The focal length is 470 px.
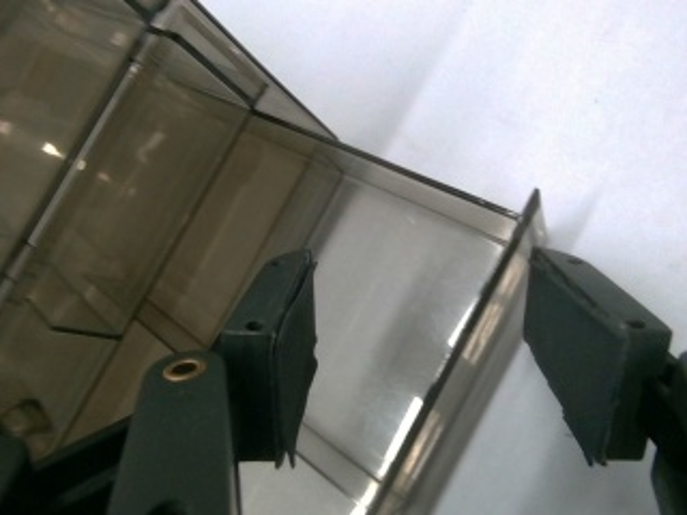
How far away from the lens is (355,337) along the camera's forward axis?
0.452ft

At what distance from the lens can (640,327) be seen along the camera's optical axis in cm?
6.3

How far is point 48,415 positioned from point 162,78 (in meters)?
0.085

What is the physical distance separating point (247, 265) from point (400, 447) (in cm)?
7.2

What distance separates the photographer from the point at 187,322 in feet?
0.465

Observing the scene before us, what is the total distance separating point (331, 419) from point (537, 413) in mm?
56

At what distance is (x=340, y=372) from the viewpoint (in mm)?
137

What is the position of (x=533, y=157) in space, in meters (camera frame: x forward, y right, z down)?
(0.127, 0.053, -0.028)

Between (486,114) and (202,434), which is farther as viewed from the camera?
(486,114)

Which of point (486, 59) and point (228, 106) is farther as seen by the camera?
point (486, 59)

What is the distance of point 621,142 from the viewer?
0.117 metres

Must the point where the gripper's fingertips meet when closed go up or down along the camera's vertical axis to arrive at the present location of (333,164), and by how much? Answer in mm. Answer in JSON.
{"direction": "up", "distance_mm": 37}

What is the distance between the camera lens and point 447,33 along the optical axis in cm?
15.1

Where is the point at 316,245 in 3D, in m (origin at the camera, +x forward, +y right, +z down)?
(0.152, -0.008, -0.004)

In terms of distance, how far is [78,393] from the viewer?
123mm

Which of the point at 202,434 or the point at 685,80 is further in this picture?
the point at 685,80

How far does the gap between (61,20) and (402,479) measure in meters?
0.126

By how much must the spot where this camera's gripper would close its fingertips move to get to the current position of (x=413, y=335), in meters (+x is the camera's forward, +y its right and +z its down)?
(0.017, 0.003, 0.014)

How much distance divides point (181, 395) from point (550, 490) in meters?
0.088

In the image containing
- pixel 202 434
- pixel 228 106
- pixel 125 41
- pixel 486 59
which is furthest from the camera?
pixel 486 59

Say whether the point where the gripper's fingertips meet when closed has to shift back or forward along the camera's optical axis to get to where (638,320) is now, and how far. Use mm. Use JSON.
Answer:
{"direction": "back", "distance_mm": 49}

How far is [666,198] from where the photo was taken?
0.109 m

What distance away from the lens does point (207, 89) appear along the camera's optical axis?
0.376 ft

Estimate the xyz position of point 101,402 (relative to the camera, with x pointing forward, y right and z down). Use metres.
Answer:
(0.129, -0.065, 0.039)

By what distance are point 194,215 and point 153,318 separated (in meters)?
0.031

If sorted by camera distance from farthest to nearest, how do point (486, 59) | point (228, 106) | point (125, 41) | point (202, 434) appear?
point (486, 59)
point (228, 106)
point (125, 41)
point (202, 434)

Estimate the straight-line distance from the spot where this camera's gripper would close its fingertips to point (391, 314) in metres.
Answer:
0.023
